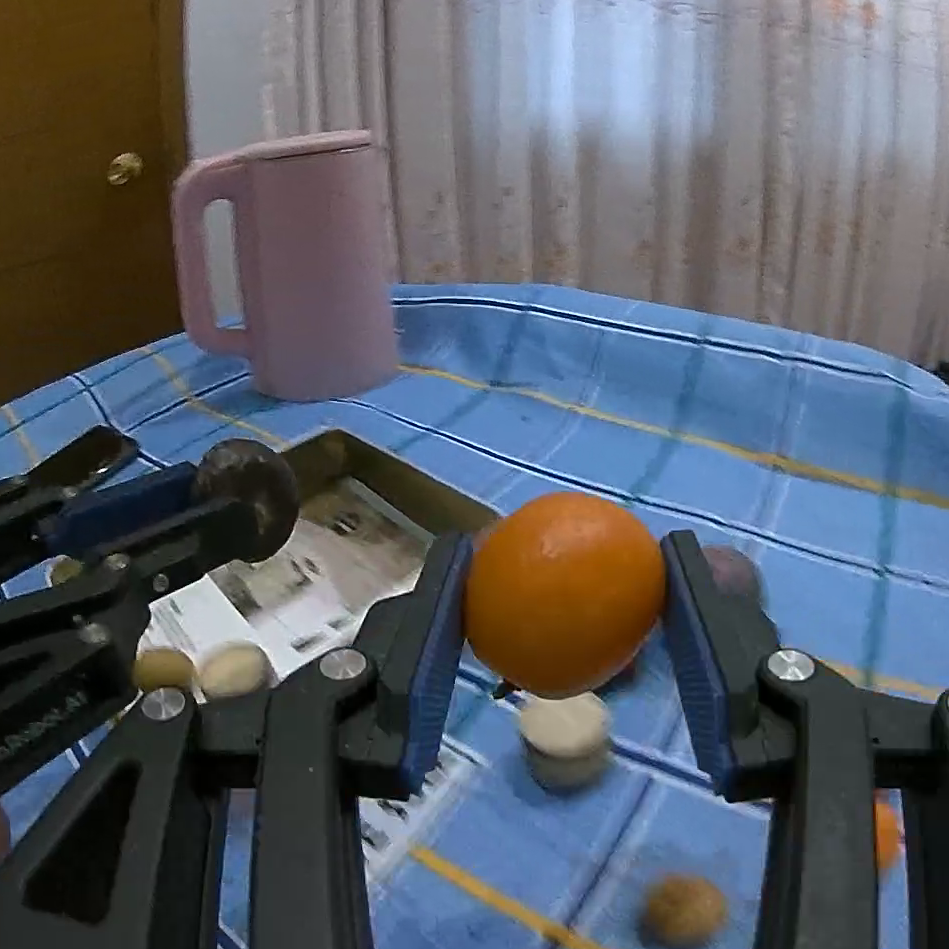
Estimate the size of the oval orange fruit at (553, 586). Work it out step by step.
True span ≈ 3.3 cm
Edges: (482, 541), (642, 642)
Span in pixels = √((642 − 482)² + (642 − 541)²) = 189 px
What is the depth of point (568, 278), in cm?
130.5
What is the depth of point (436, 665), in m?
0.08
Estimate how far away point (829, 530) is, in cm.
32.8
